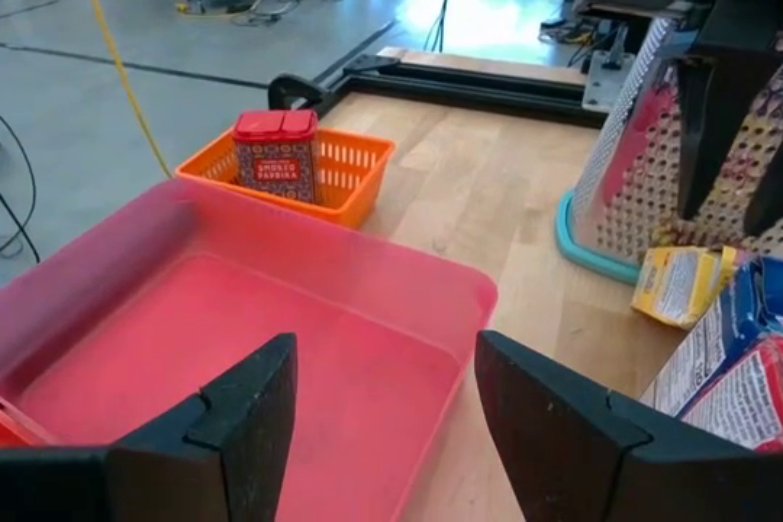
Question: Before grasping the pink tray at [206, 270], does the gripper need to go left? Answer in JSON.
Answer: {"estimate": true}

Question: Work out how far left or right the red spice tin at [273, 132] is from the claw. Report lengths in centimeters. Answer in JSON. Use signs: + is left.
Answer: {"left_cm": 6.3}

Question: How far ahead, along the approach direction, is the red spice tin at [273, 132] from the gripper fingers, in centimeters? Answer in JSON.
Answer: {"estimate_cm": 28.0}

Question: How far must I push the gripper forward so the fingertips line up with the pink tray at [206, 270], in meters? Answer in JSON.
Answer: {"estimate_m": 0.250}

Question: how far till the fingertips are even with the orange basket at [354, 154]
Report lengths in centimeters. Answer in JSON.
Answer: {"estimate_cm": 32.4}

